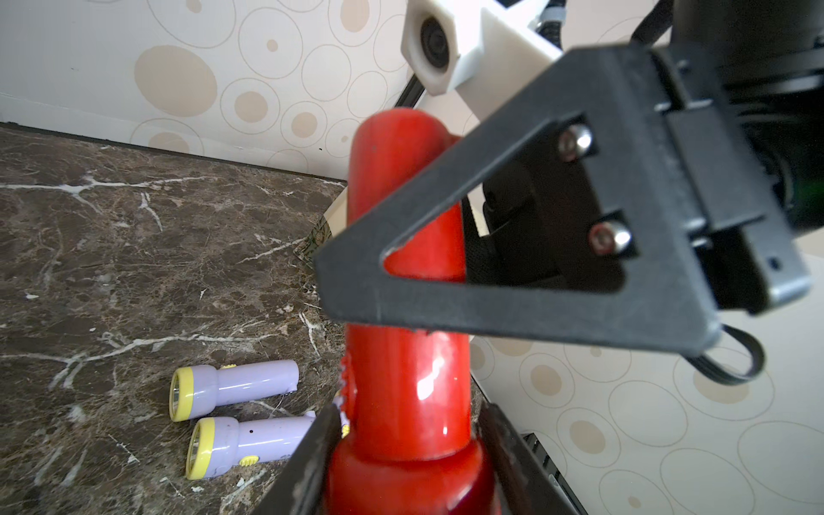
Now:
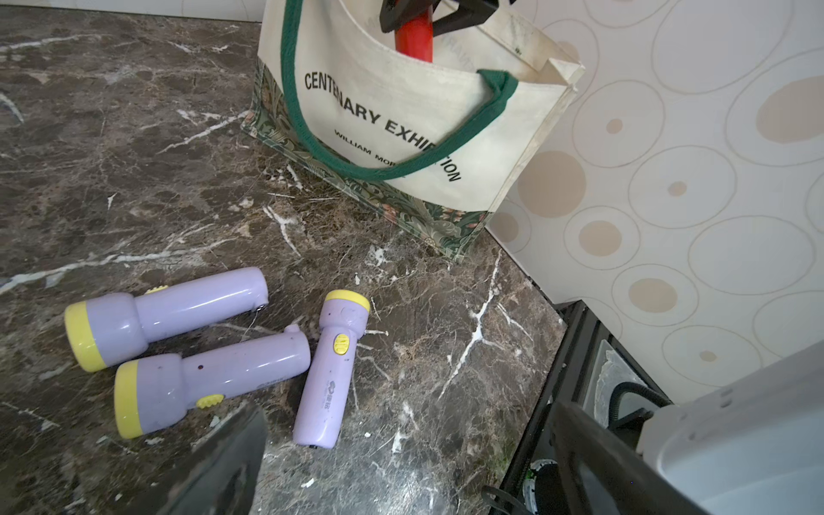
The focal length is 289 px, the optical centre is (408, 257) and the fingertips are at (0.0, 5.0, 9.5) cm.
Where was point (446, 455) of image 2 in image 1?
out of view
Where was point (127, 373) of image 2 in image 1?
[209, 425]
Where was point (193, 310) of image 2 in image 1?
[250, 386]
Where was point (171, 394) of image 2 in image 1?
[231, 448]
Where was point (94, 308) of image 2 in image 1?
[197, 372]
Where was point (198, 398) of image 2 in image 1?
[243, 456]
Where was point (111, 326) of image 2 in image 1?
[204, 388]
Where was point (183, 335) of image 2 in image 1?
[232, 405]
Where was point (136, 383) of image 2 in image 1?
[214, 434]
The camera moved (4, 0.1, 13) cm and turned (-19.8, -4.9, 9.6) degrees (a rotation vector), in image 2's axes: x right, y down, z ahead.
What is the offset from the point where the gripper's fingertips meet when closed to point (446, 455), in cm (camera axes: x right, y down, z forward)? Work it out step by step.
In image 1: out of view, so can't triangulate
Depth by eye ~ 28.7 cm
Right of the camera ~ 3.8 cm
Down from the camera ~ 18.5 cm
From the fingertips = (right, down, depth) - fingertips = (3.8, 18.5, 28.7) - (0.0, 5.0, 9.5) = (3.8, 13.5, 19.2) cm
Would the fingertips close on that exact spot? no
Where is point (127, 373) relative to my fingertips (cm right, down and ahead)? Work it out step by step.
In image 1: (209, 425)
Lens distortion: small
With the camera's turn undone = (209, 425) rotated by (19.8, 4.9, -9.6) degrees = (284, 328)
Disparity in x = 284 - 127 = 157 px
Pixels from centre = 284 - 408 = -124 px
Depth = (focal length * move right - pixels from centre * move ahead) / disparity = (289 * 4 - (-124) * 13) / 157 = (1156 - (-1612)) / 157 = 2768 / 157 = 17.6 cm
Right of the camera ~ -17.2 cm
Down from the camera ~ 6.7 cm
From the fingertips = (right, down, depth) - fingertips = (-17.2, 6.7, 17.6) - (0.0, 5.0, 9.5) = (-17.2, 1.7, 8.1) cm
Would the fingertips close on that exact spot? no
